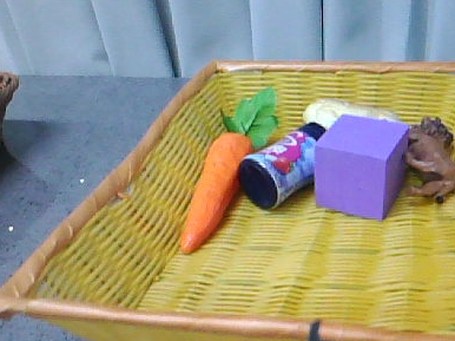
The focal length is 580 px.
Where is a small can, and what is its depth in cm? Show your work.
Pixel: (271, 172)
Edges: (275, 143), (299, 188)
Apparent span = sqrt((299 - 275)**2 + (188 - 143)**2) = 51 px
True span ~ 4.2 cm
Depth = focal length * true span / apparent span = 580 * 4.2 / 51 = 47.8 cm
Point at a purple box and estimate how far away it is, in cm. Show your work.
Pixel: (361, 166)
Edges: (354, 213), (365, 118)
Apparent span = sqrt((365 - 354)**2 + (213 - 118)**2) = 96 px
True span ~ 7.8 cm
Depth = focal length * true span / apparent span = 580 * 7.8 / 96 = 47.1 cm
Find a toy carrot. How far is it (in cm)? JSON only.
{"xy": [254, 122], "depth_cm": 53.8}
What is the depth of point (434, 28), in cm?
68.1
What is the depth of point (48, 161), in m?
0.59
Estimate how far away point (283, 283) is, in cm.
40.5
